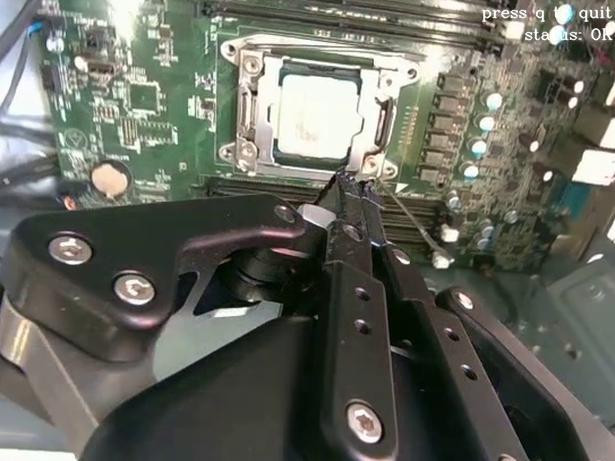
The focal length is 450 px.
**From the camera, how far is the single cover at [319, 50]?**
8.8 inches from the camera.

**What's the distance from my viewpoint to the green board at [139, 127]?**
Depth: 9.8 inches.

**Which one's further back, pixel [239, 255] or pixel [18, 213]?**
That would be pixel [18, 213].

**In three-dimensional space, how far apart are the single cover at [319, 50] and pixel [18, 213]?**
About 8.6 inches apart.

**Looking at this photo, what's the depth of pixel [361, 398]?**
It's about 2.6 inches away.

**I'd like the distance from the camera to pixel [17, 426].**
Somewhere near 6.5 inches.

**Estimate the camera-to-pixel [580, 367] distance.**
It's about 8.3 inches away.

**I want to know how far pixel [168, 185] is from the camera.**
10.5 inches.

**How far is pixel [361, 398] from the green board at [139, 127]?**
Looks like 8.8 inches.

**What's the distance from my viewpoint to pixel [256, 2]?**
Close to 8.4 inches.

